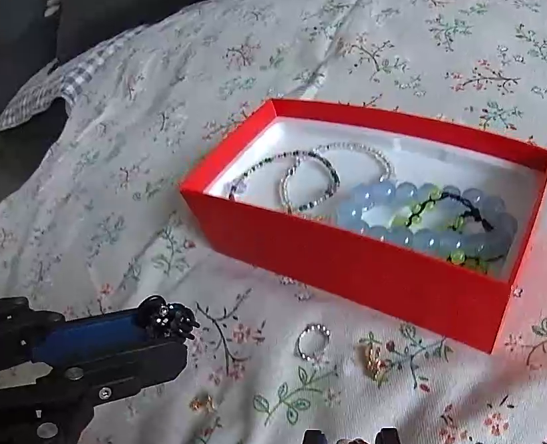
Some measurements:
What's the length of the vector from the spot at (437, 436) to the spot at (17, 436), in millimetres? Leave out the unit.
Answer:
158
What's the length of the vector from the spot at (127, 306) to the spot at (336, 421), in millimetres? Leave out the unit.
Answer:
158
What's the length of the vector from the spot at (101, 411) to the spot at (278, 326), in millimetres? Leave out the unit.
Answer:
121
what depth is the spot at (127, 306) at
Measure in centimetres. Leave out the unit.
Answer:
25.6
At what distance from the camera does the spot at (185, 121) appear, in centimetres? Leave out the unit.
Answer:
39.9
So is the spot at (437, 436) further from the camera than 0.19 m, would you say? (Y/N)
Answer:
N.
